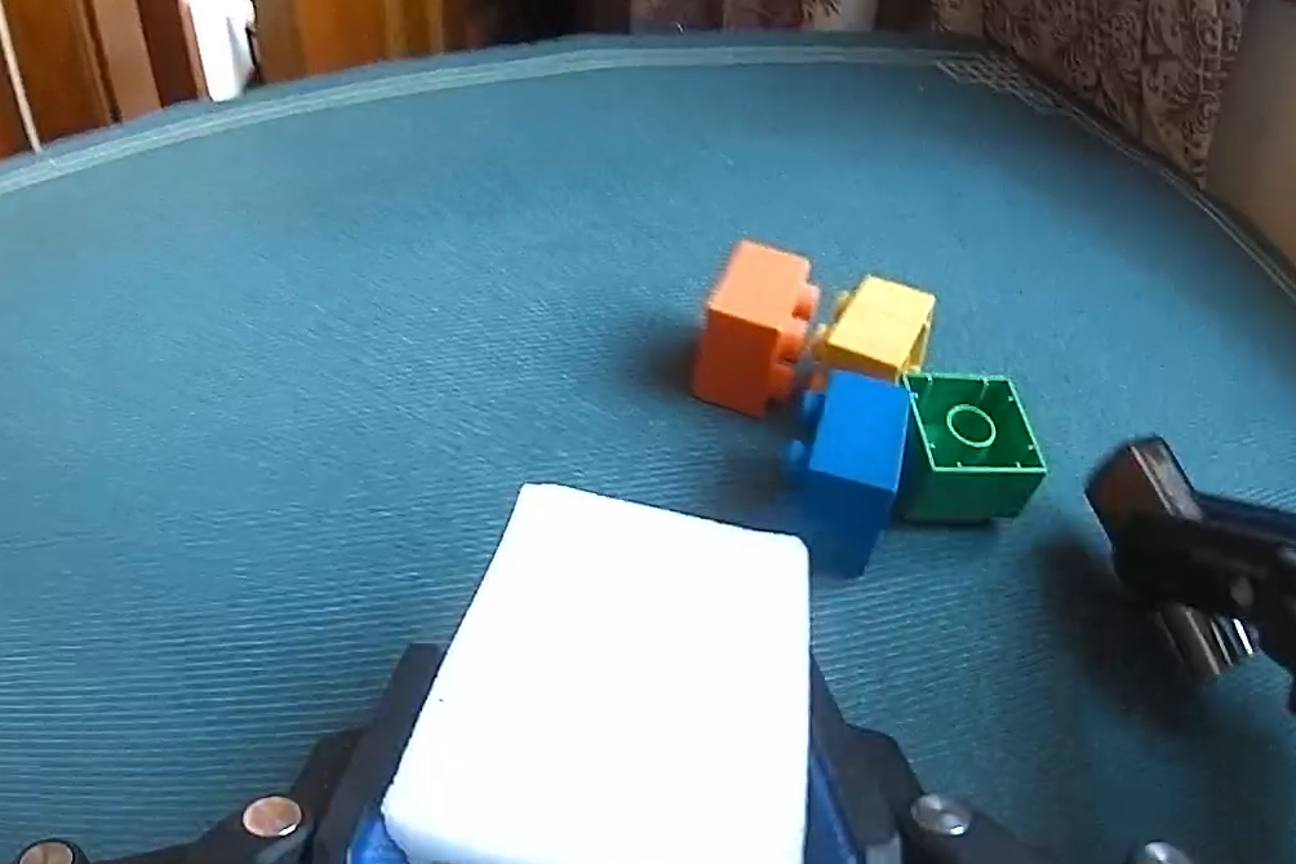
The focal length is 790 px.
Moving straight at a fixed speed, which of the orange brick at (764, 298) or the white sponge block at (600, 771) would take the camera fewer seconds to touch?
A. the orange brick
B. the white sponge block
B
If depth keying removed only the more distant of the white sponge block at (600, 771) and the orange brick at (764, 298), would the orange brick at (764, 298) disappear from the picture?
A. yes
B. no
A
